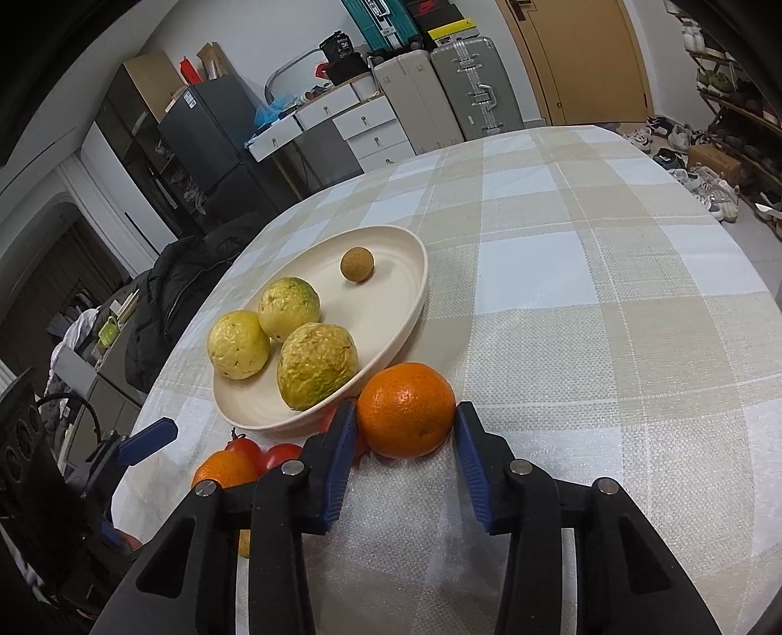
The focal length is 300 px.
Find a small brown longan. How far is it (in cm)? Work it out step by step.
Pixel: (357, 264)
Opposite edges: (357, 246), (357, 283)
Apparent span = 283 - 246 = 37 px
True span ≈ 3.0 cm
Distance = focal length * true span / apparent span = 300 * 3.0 / 37 = 24.3 cm
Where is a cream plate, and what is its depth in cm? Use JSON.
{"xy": [411, 274], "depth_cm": 21.8}
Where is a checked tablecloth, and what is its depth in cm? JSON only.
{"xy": [587, 318], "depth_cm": 14.1}
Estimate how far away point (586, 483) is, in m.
0.094
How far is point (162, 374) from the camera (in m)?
0.359
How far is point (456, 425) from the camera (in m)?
0.116
